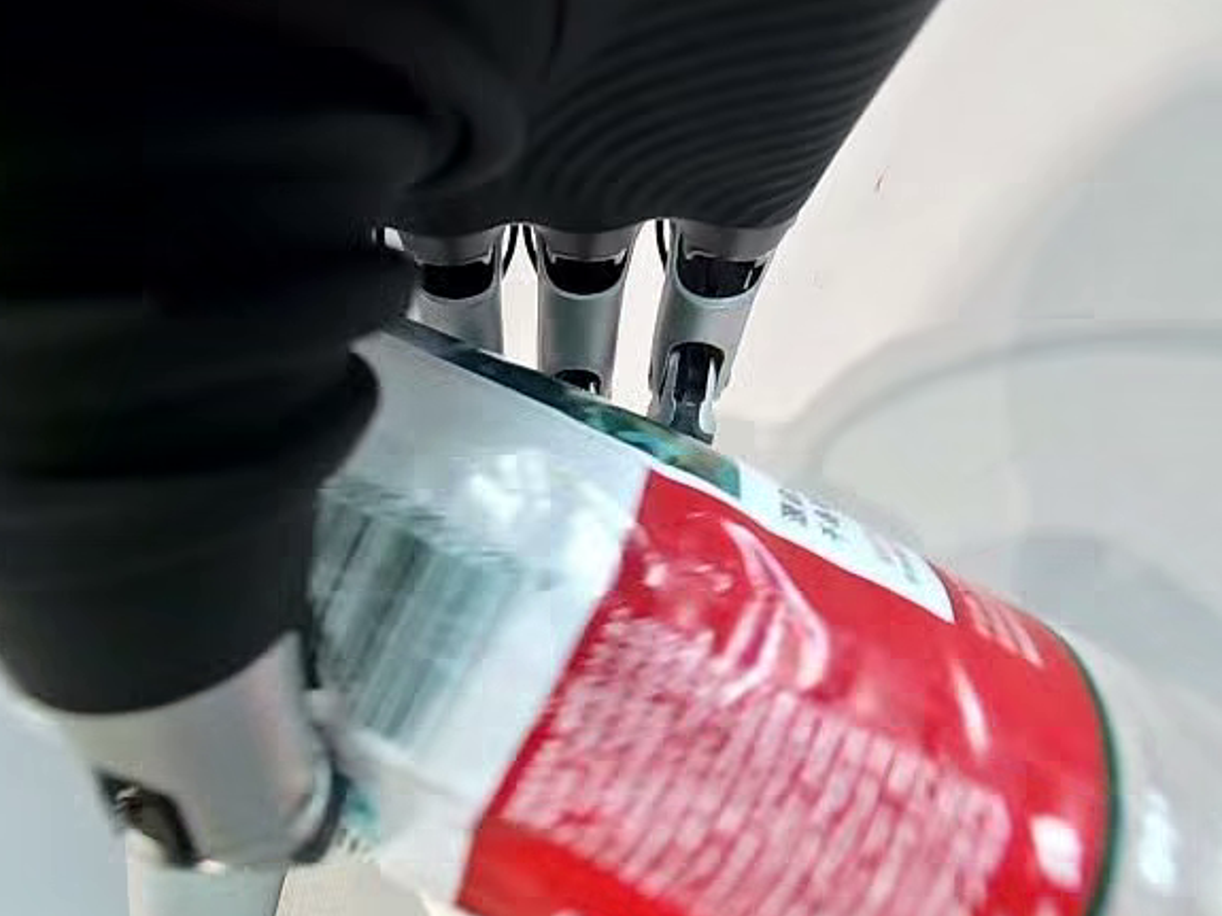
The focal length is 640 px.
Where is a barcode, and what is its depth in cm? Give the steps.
Location: (411, 596)
Opposite edges: (334, 690), (437, 516)
Size in pixels = √((437 − 334)² + (690 − 516)²) = 202 px
Physical size ≈ 2.3 cm
Depth = focal length × physical size / size in pixels = 640 × 2.3 / 202 = 7.3 cm
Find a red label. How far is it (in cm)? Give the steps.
Location: (770, 744)
Opposite edges: (554, 691), (1094, 886)
Size in pixels = √((1094 − 554)² + (886 − 691)²) = 574 px
Physical size ≈ 6.5 cm
Depth = focal length × physical size / size in pixels = 640 × 6.5 / 574 = 7.2 cm
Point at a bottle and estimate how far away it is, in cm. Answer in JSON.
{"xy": [632, 691], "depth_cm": 7.2}
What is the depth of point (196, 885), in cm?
7.2
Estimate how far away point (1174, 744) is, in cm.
8.0
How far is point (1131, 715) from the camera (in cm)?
8.2
